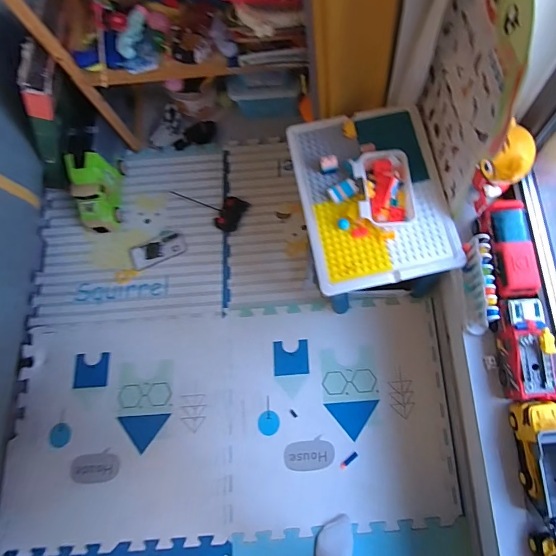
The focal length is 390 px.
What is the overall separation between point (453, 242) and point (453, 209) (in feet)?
0.236

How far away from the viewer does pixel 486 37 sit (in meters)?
0.551

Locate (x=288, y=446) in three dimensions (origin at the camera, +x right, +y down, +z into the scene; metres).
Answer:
(0.040, 0.449, 1.036)

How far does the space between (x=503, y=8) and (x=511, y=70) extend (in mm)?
84

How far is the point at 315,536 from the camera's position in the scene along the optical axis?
0.950 m

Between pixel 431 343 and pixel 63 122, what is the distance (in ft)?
3.875

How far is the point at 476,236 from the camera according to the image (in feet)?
2.370

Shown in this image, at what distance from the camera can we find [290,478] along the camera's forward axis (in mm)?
1011

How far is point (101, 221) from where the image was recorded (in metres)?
1.224

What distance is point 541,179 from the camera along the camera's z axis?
0.731 m

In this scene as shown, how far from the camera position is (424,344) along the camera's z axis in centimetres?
103.1

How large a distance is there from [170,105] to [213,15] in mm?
362

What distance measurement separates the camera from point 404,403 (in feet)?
3.274

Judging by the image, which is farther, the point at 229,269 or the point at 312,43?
the point at 229,269

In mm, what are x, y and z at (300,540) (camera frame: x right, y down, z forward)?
(67, 649, 955)

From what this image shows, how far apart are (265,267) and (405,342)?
1.535ft

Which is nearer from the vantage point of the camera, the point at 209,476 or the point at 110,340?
the point at 209,476

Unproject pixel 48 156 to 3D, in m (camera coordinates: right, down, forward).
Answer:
(-0.623, -0.340, 1.191)

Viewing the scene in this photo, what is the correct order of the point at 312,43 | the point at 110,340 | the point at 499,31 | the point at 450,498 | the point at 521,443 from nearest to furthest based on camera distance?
1. the point at 499,31
2. the point at 521,443
3. the point at 312,43
4. the point at 450,498
5. the point at 110,340

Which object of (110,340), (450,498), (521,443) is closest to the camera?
(521,443)

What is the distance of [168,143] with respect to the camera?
1333 millimetres

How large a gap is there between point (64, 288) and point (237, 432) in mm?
676

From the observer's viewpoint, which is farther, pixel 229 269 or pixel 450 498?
pixel 229 269
